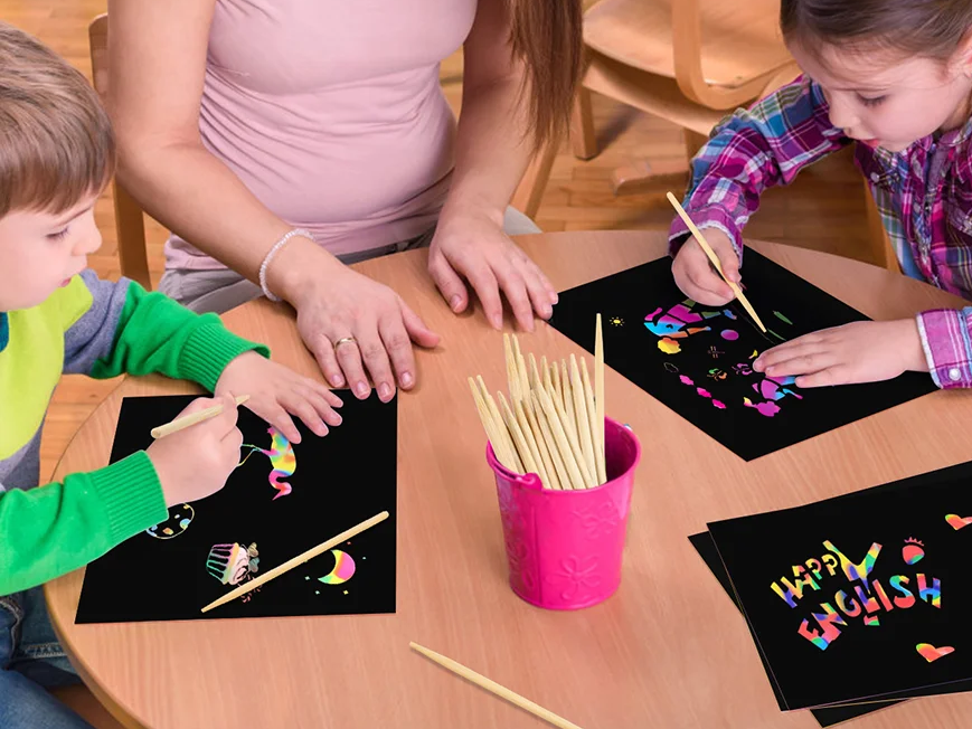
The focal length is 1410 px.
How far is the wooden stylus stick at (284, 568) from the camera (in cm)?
103.0
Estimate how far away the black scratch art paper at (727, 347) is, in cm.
128.5
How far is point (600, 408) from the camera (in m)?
0.95
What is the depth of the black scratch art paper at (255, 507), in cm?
106.3
